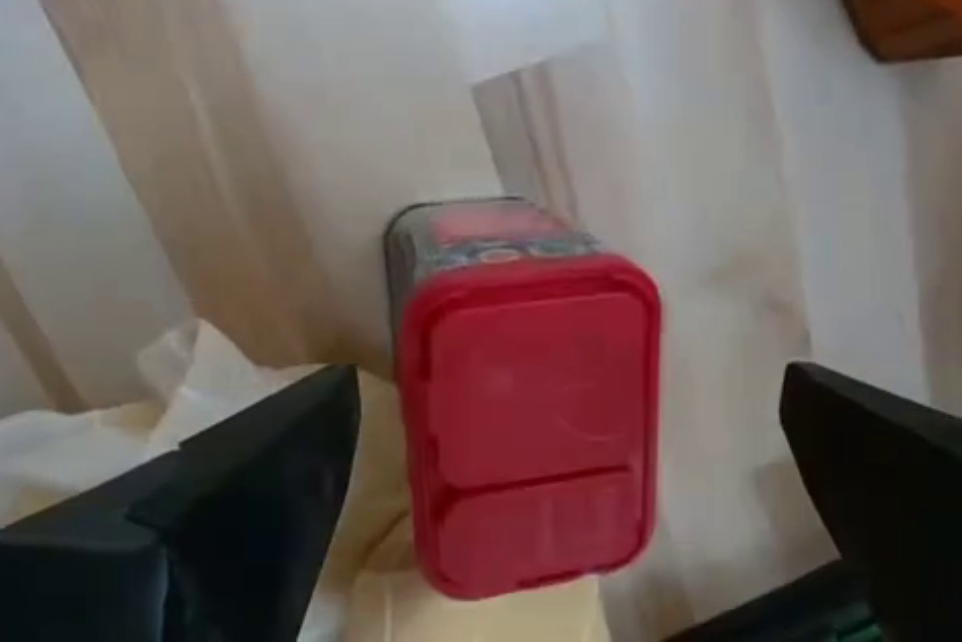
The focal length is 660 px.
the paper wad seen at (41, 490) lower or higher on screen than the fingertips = lower
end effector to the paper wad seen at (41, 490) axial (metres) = 0.015
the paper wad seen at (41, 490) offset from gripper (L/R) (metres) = left 0.108
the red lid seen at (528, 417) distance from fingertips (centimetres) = 1.0
